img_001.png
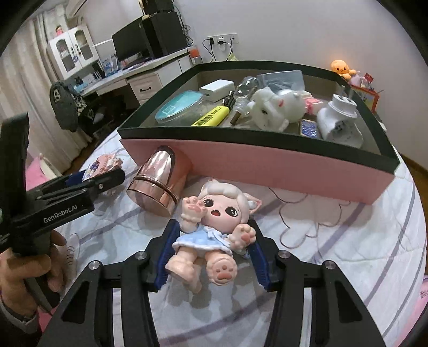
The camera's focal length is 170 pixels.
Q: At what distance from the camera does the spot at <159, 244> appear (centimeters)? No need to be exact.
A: 8
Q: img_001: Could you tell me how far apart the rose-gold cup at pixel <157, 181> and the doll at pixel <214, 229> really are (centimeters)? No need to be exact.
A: 6
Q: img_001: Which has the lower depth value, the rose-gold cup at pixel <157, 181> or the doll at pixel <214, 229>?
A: doll
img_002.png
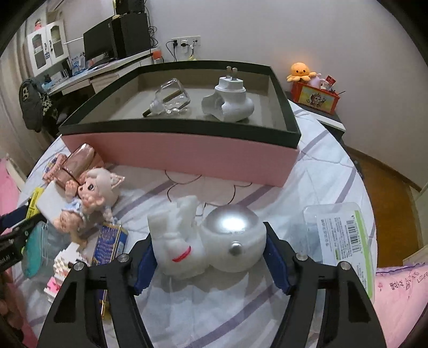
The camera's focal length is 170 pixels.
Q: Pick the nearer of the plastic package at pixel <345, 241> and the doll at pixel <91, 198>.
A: plastic package
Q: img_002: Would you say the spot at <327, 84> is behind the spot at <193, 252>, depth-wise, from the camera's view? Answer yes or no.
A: yes
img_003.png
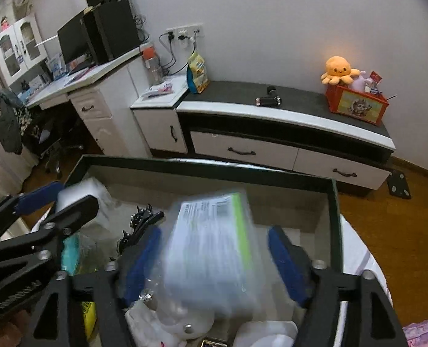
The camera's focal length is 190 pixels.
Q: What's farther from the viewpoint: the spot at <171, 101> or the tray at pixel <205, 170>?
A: spot at <171, 101>
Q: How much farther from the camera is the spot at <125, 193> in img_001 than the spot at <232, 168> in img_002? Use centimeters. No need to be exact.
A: 3
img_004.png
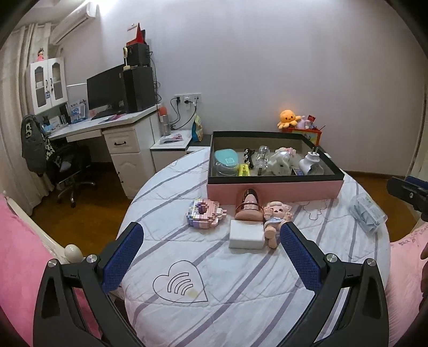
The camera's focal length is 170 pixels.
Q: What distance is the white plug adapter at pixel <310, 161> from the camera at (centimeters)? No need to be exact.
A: 33
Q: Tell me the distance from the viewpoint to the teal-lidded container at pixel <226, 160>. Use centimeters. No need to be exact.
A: 36
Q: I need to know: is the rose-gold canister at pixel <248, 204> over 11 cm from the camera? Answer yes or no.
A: yes
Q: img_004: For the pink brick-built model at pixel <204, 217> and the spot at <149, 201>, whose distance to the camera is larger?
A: spot at <149, 201>
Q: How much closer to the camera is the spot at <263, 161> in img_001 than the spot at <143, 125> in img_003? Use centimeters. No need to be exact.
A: 97
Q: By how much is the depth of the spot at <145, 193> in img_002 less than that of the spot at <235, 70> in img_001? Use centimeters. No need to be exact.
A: 12
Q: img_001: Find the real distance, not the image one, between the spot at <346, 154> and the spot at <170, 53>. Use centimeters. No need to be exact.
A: 131
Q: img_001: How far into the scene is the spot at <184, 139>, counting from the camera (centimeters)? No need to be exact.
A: 14
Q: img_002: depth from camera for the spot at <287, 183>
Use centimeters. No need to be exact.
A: 15
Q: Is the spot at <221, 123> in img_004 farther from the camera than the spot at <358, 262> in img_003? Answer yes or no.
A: yes
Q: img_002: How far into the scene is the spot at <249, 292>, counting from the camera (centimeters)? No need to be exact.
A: 9
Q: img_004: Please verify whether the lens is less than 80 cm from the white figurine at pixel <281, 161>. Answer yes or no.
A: yes
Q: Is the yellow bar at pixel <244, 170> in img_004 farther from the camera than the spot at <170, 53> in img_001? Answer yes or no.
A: no
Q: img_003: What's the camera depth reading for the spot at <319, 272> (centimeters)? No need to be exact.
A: 7
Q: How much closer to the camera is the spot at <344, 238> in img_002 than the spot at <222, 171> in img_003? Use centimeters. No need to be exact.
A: 9
